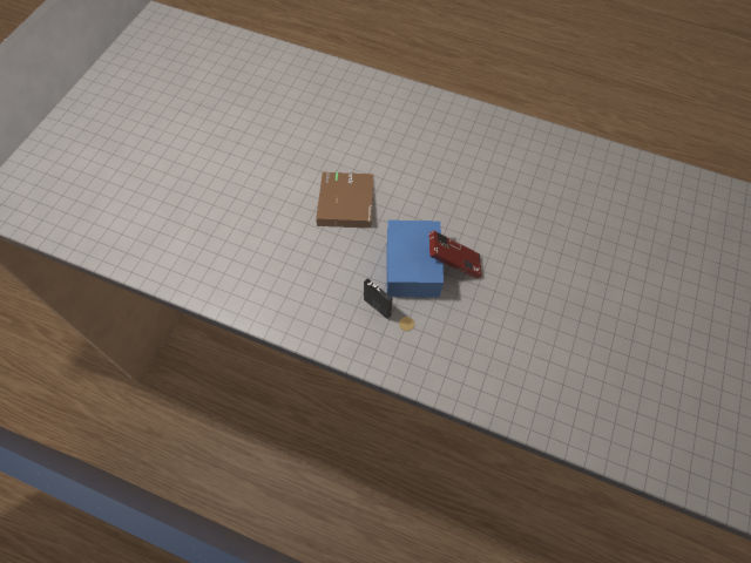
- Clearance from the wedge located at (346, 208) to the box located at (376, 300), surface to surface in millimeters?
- 134 millimeters
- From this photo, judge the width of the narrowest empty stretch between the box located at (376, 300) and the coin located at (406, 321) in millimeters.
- 17 millimeters
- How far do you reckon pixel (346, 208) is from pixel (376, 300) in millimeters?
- 196 millimeters
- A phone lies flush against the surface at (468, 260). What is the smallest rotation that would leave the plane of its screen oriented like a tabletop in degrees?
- 39 deg
